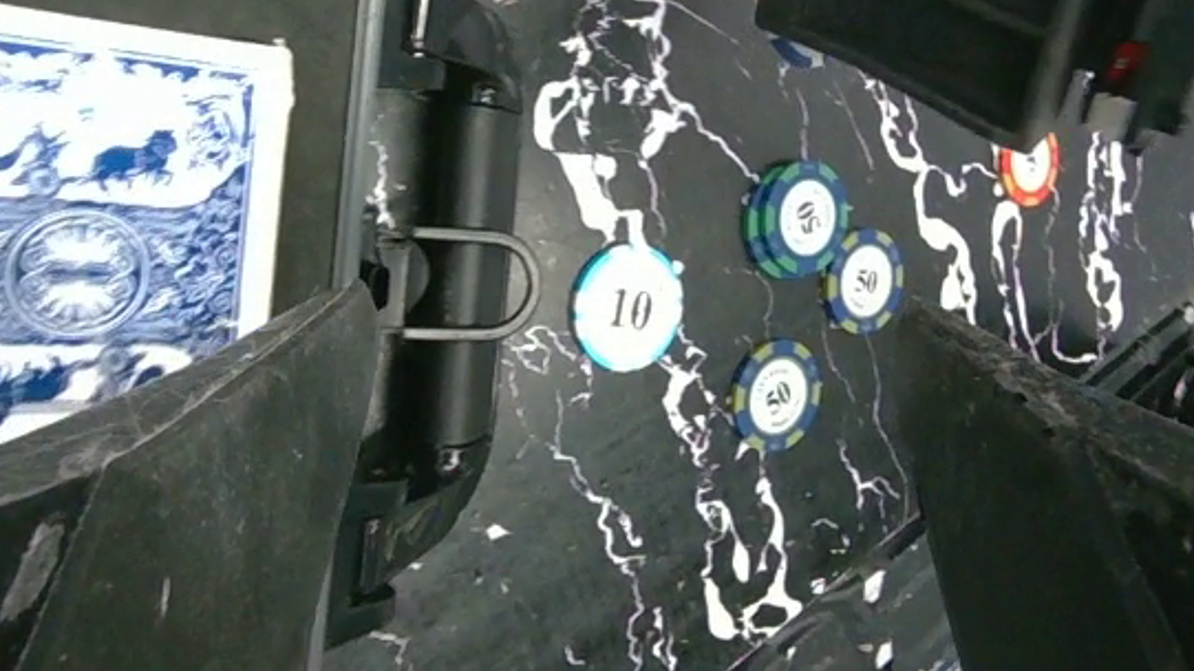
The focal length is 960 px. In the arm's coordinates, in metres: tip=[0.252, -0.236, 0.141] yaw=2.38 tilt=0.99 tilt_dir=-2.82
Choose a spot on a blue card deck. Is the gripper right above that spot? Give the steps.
Blue card deck: at (69, 142)
Where the gripper would land: (396, 254)
Offset right in the image ≈ -0.069 m
Offset up in the image ≈ 0.026 m
Image right, in the arm's axes = (cos(yaw), sin(yaw)) = (cos(2.38), sin(2.38)) = (-0.724, 0.690)
Image up, in the arm's axes = (-sin(yaw), cos(yaw)) = (-0.690, -0.724)
Move = offset right × image right + offset up × image up = -0.069 × (-0.724, 0.690) + 0.026 × (-0.690, -0.724) = (0.032, -0.066) m
New position = tip + move = (0.252, -0.236) + (0.032, -0.066) = (0.284, -0.302) m
Distance to move = √(0.032² + (-0.066)²) = 0.073 m
Lined up (within 0.02 m)? 0.073 ≥ 0.02, so no
